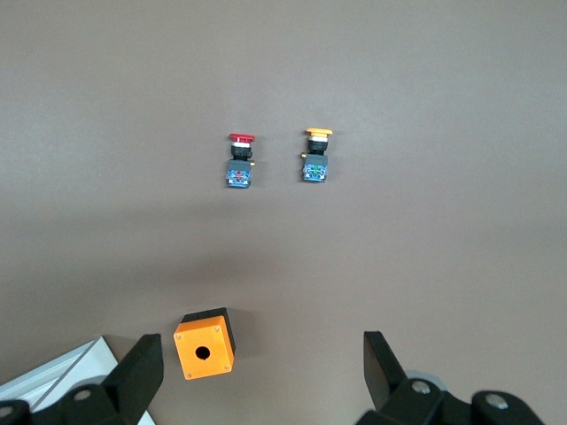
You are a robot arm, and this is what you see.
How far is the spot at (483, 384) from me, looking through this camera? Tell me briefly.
About 59.9 cm from the camera.
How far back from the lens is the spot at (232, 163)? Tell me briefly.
Roughly 49.7 cm from the viewpoint.
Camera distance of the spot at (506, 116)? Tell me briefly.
Looks like 52.7 cm.
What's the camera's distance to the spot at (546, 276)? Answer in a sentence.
It's 57.1 cm away.
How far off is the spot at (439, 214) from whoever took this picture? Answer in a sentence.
The camera is 54.8 cm from the spot at (439, 214).
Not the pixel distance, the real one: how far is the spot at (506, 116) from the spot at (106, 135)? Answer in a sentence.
That's roughly 61.3 cm.
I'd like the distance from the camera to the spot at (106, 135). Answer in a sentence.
It's 51.3 cm away.
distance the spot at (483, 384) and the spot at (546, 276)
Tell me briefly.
Approximately 21.7 cm.
